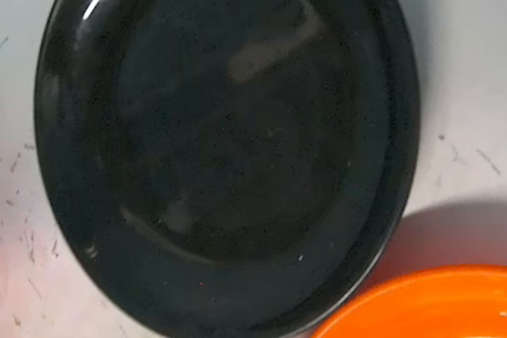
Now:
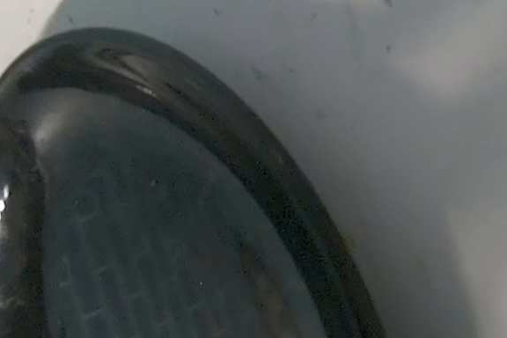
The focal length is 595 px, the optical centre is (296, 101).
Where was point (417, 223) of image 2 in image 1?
out of view
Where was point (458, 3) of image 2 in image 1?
out of view
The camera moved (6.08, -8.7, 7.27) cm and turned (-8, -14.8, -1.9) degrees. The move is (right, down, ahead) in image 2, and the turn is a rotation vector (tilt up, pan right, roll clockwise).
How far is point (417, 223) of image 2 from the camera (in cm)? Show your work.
Same point in image 1: out of view, so can't triangulate
Depth ≈ 10.0 cm
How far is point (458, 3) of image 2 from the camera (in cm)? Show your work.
Same point in image 1: out of view, so can't triangulate
Depth ≈ 9.2 cm
